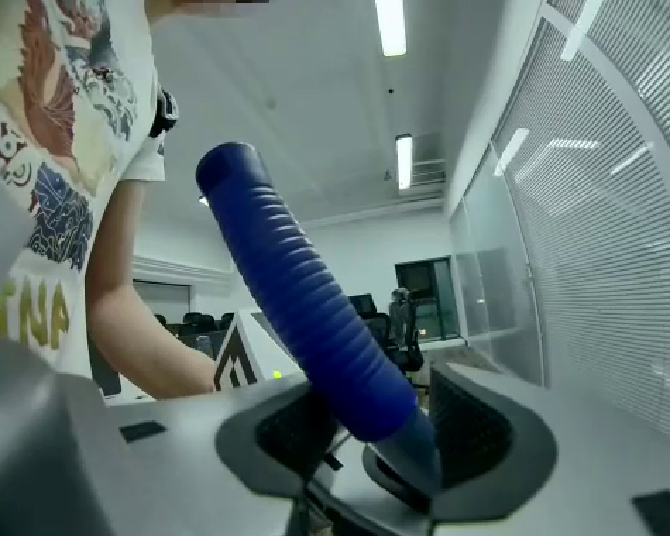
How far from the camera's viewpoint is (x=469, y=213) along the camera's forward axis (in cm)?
249.4

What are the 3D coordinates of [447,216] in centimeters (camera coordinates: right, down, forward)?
(213.5, -100.0, 361.3)

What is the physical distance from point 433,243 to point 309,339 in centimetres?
442.7

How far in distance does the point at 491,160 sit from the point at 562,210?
1.042 m

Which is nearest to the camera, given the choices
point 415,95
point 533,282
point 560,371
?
point 560,371

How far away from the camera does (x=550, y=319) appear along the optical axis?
1015mm

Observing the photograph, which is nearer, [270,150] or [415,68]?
[415,68]

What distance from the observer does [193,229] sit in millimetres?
4289

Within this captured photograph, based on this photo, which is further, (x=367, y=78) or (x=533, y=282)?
(x=367, y=78)

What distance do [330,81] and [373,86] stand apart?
1.756ft

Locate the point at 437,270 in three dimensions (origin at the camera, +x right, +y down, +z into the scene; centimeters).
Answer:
(213.2, 5.5, 407.3)

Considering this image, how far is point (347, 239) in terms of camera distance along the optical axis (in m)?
4.515

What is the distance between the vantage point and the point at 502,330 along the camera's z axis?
187.3cm

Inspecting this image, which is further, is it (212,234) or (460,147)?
(212,234)

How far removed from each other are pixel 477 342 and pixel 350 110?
4.046m

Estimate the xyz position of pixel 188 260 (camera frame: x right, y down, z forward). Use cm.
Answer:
(-303.4, -13.9, 413.6)

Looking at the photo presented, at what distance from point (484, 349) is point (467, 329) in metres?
0.882

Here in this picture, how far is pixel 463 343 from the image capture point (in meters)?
3.532

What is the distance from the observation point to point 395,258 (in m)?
4.201

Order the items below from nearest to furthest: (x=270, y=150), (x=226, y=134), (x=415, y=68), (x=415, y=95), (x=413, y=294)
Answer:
1. (x=415, y=68)
2. (x=415, y=95)
3. (x=226, y=134)
4. (x=270, y=150)
5. (x=413, y=294)

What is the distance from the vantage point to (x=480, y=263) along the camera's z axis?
2.379 meters

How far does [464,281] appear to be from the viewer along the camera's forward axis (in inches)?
126.65

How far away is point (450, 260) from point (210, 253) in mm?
5198
